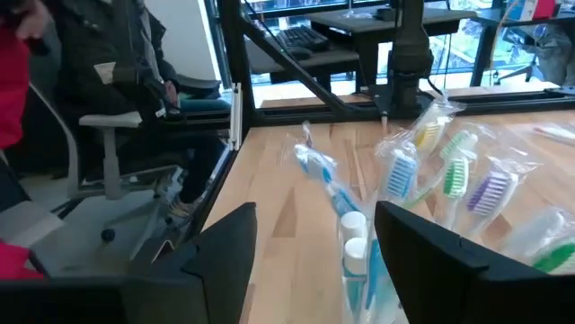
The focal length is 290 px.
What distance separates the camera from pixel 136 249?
149.5 centimetres

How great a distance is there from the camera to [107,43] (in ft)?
3.177

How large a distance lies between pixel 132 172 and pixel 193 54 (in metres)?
2.575

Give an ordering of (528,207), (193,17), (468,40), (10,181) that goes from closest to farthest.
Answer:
(528,207), (10,181), (468,40), (193,17)

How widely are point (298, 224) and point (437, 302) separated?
0.336 metres

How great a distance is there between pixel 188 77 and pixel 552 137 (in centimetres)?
357.0

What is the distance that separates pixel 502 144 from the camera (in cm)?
52.4

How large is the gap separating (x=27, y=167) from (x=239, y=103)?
2614 millimetres

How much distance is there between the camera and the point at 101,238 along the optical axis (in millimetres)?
1595

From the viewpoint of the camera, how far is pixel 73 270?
56.99 inches

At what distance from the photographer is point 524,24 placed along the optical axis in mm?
1879

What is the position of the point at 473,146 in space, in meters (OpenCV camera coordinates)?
(0.139, -0.012, 0.222)

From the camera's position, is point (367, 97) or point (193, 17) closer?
point (367, 97)

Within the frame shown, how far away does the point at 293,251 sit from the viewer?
0.360 metres

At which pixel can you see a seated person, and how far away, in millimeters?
(82, 72), 977 millimeters

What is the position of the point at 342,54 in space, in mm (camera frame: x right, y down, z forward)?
(169, -362, 977)

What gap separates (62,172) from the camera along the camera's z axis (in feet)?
7.694

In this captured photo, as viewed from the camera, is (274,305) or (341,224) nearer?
(341,224)
